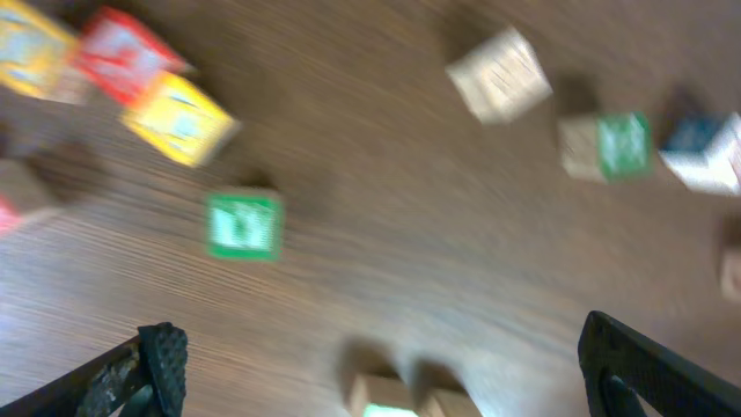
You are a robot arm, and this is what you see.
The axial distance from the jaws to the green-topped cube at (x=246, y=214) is 8.8 centimeters.
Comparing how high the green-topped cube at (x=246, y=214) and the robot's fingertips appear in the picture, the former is higher.
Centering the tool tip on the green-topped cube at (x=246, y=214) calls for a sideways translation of 5.8 centimeters left.
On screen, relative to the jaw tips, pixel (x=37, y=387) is lower.
